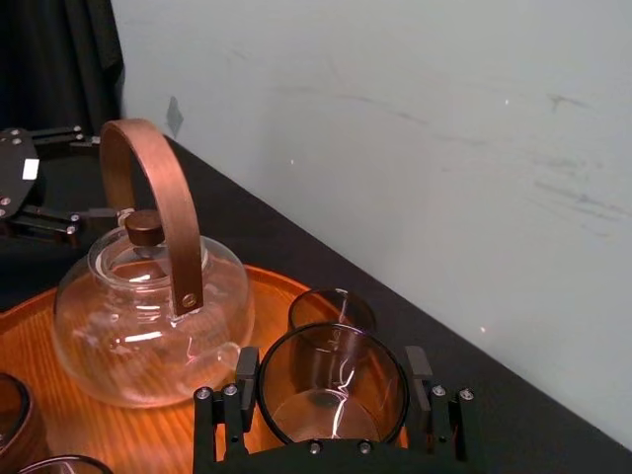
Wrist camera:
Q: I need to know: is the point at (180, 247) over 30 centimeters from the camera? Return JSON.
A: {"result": false}
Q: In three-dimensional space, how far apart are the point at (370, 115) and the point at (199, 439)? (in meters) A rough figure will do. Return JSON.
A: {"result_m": 0.35}
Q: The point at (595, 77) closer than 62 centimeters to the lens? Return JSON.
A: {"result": true}
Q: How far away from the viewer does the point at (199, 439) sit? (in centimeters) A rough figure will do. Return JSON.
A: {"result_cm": 14}
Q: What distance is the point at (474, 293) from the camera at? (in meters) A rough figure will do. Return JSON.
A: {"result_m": 0.37}
